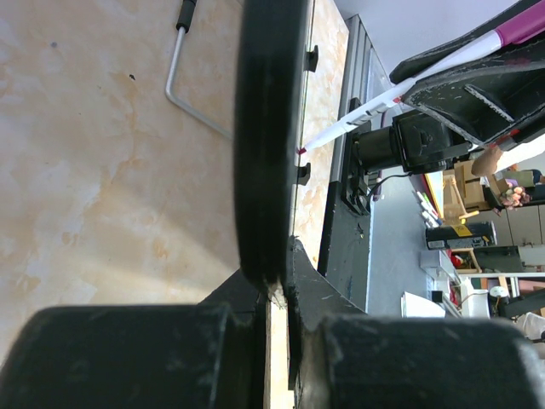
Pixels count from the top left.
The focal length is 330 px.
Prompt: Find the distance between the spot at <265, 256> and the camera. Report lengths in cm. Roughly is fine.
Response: Roughly 6cm

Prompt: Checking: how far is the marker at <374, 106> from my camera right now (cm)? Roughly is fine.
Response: Roughly 19cm

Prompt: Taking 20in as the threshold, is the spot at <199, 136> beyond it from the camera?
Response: No

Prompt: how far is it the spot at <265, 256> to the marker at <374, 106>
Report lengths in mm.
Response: Roughly 156mm

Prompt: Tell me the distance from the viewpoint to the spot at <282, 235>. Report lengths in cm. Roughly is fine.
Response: Roughly 6cm

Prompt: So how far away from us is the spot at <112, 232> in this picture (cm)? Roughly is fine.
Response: Roughly 20cm

